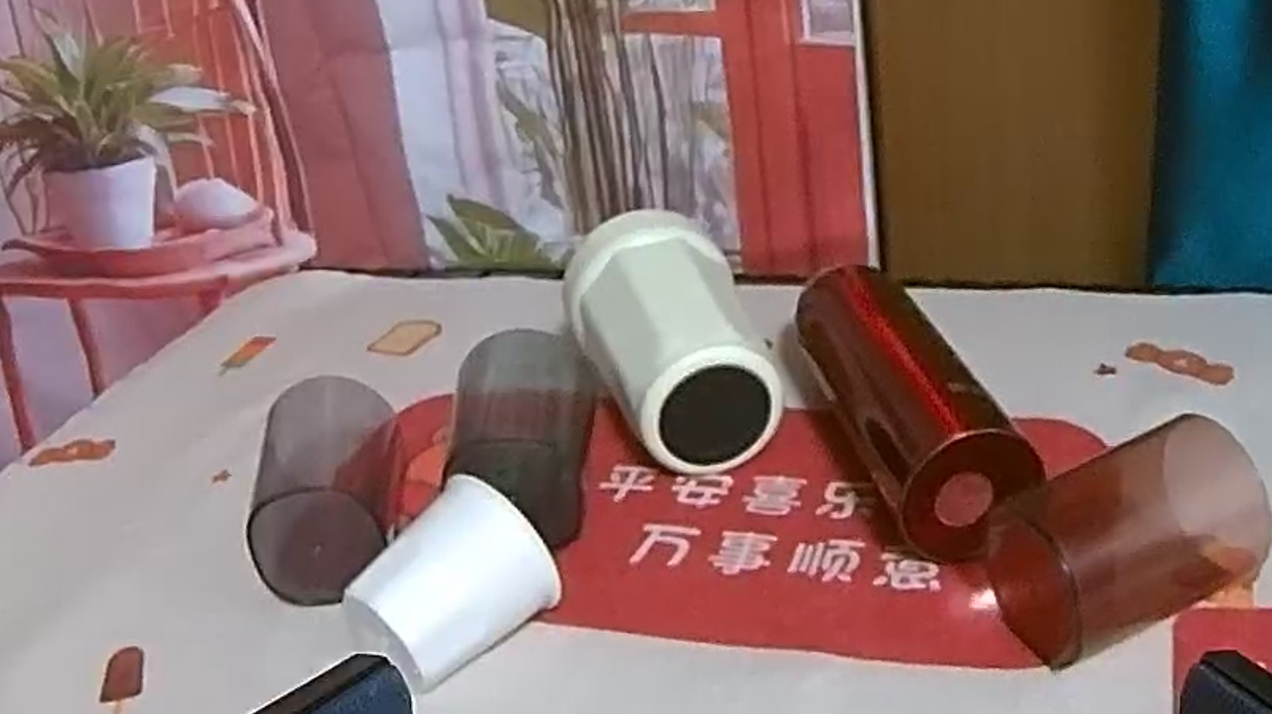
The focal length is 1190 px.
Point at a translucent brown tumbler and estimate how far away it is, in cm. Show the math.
Position in the image: (1163, 522)
Edges: (998, 600), (1259, 476)
Apparent size = √((1259 - 998)² + (600 - 476)²) = 289 px
Physical size ≈ 10.9 cm
Distance = focal length × physical size / apparent size = 1190 × 10.9 / 289 = 44.9 cm
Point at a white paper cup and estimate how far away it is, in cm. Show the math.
Position in the image: (466, 573)
Edges: (395, 537), (504, 637)
Apparent size = √((504 - 395)² + (637 - 537)²) = 148 px
Physical size ≈ 5.7 cm
Distance = focal length × physical size / apparent size = 1190 × 5.7 / 148 = 45.8 cm
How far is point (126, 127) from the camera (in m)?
0.950
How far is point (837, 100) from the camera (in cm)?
91.9
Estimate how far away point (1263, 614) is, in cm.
43.4
